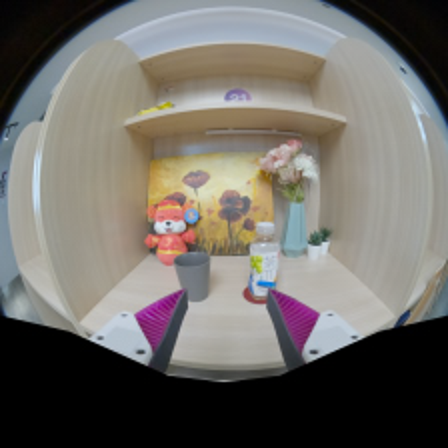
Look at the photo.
In this image, which is closer: the small red round coaster or the grey cup?
[1] the small red round coaster [2] the grey cup
[2]

How much jaw opening does the grey cup require?
[1] 0.6 centimetres [2] 1.4 centimetres [3] 3.0 centimetres [4] 6.7 centimetres
[4]

